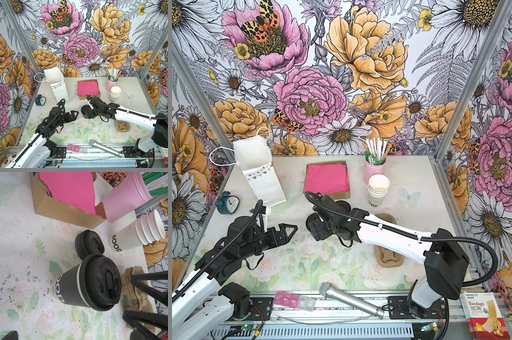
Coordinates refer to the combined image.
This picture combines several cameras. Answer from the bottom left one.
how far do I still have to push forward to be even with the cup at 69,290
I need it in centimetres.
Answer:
9.6 cm
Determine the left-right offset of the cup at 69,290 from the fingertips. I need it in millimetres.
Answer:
10 mm left
